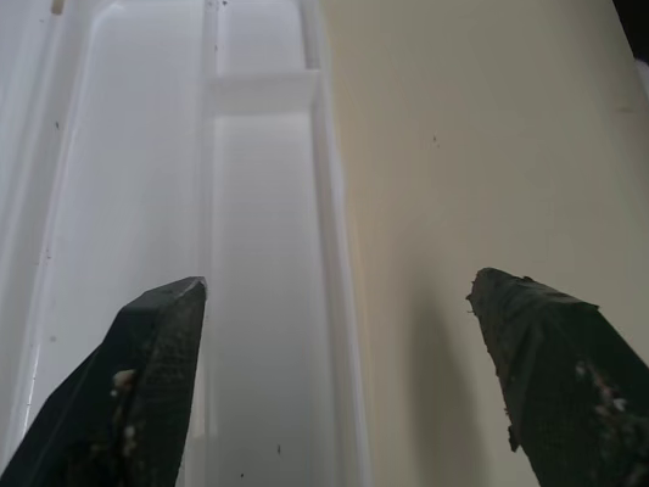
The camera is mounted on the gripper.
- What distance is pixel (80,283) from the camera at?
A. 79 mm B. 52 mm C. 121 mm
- C.
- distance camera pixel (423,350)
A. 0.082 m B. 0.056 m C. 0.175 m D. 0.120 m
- D.
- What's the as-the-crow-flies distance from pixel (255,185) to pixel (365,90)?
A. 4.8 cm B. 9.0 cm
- A.
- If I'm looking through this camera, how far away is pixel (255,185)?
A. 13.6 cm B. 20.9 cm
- A.
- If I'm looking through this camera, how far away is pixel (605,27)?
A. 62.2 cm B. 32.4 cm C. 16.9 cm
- C.
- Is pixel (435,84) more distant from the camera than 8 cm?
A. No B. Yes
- B.
